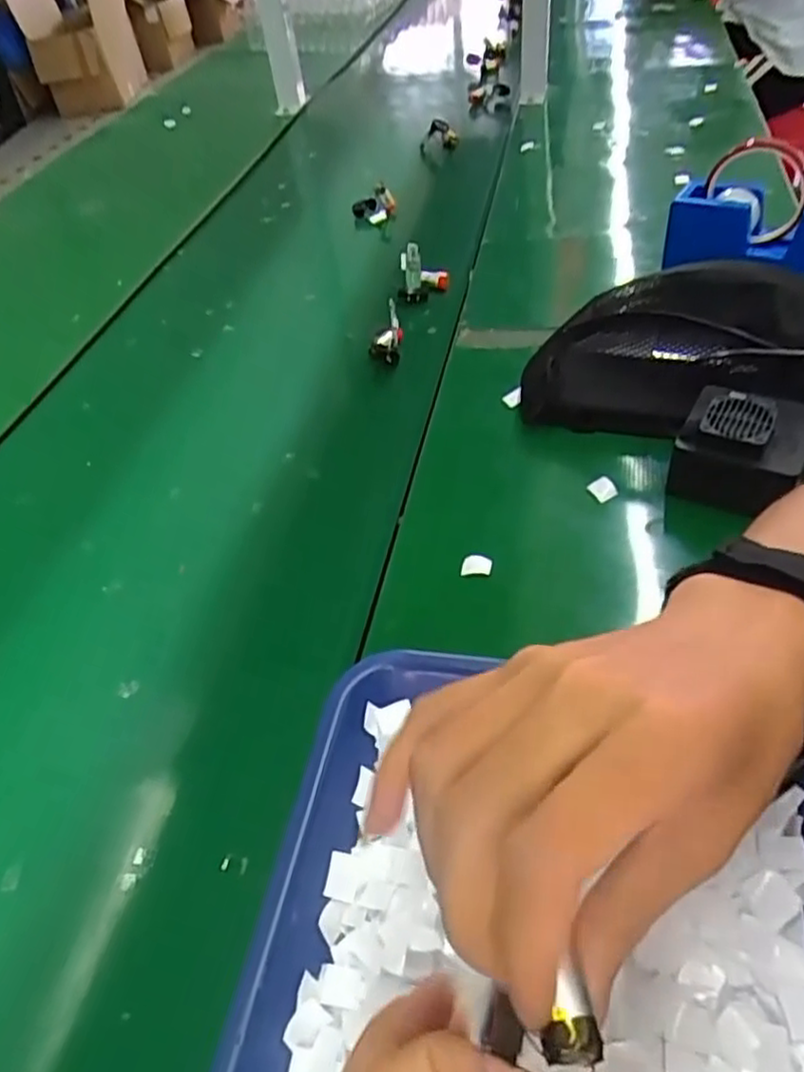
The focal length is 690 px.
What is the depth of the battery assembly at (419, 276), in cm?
71.7
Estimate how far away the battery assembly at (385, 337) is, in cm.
63.7
